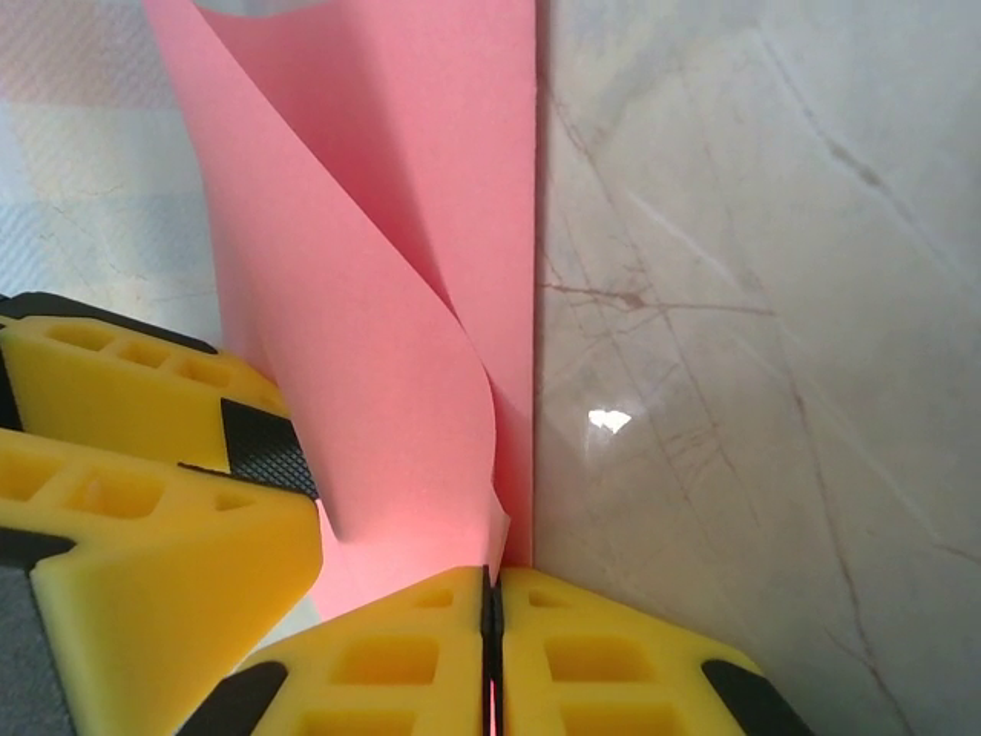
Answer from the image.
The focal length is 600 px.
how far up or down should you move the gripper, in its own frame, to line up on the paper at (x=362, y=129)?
up 0.065m
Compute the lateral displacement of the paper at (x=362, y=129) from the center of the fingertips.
left 0.019m
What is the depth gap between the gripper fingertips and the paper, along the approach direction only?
around 0.023m
